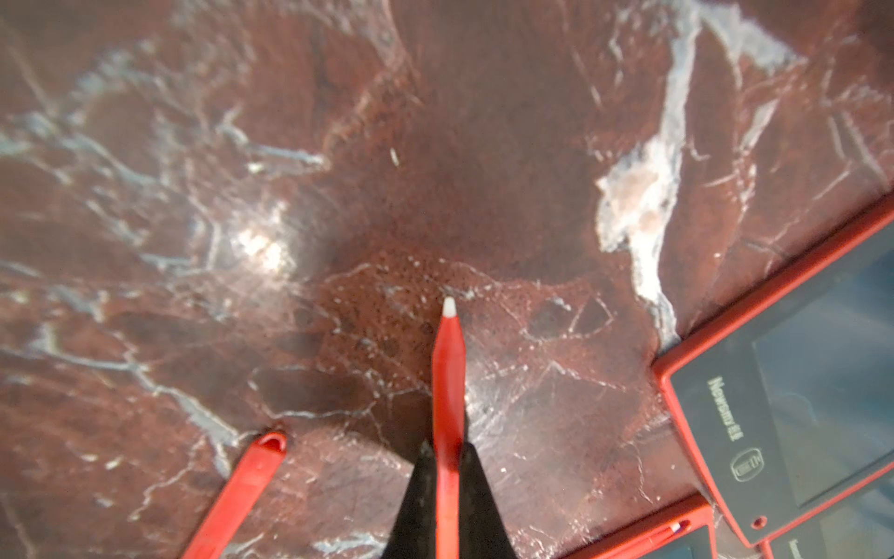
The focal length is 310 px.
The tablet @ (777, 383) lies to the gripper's right.
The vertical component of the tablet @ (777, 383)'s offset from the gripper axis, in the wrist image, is 0.5 inches up.
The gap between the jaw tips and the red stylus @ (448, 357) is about 1.4 inches.
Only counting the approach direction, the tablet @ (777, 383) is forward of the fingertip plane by 0.6 inches.
